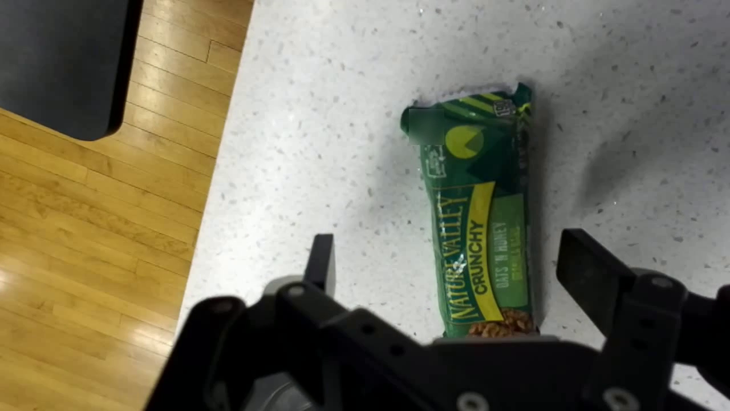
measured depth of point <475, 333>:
19 cm
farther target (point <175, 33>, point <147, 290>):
point <147, 290>
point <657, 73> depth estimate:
16 cm
